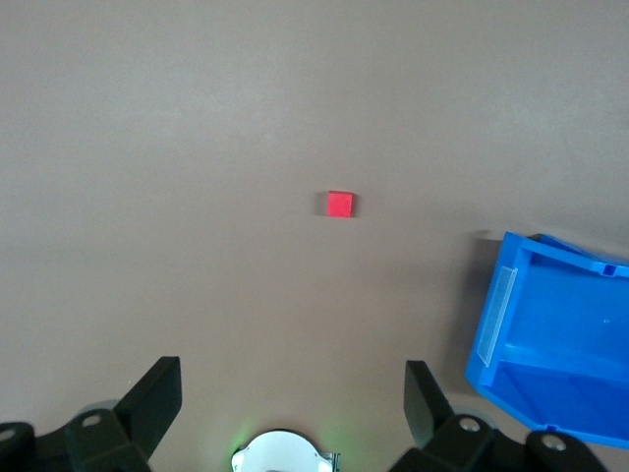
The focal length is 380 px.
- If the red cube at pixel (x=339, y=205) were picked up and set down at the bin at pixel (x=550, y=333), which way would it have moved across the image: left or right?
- right
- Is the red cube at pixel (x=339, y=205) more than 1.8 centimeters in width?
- yes
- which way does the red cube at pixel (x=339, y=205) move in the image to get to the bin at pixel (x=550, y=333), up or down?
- down
